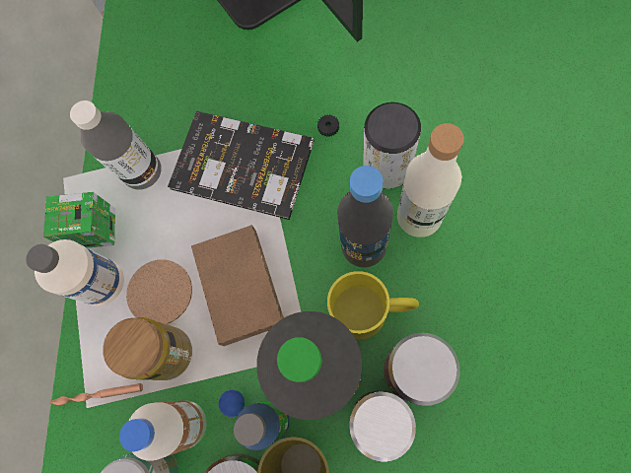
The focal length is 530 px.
### Using depth, how far is the book at x=242, y=165 from the gear at x=328, y=121? Give it in mm. No need to be exact.
roughly 136 mm

### quick q: the can at x=422, y=370 under 850 mm from the cam? (yes/no)
yes

### What's the range from the camera to the book at x=242, y=165? Give it in mm. No need to be exact.
roughly 739 mm

### The can at x=422, y=370 is how far from the box at x=80, y=220? Give it in mm. No need to be exact.
roughly 455 mm

### Which object has the greater depth, the box at x=80, y=220 or pixel x=269, y=3?
pixel x=269, y=3

